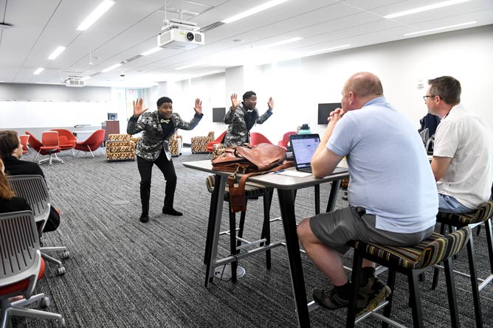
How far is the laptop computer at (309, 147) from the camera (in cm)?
217.0
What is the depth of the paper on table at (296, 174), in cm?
194.6
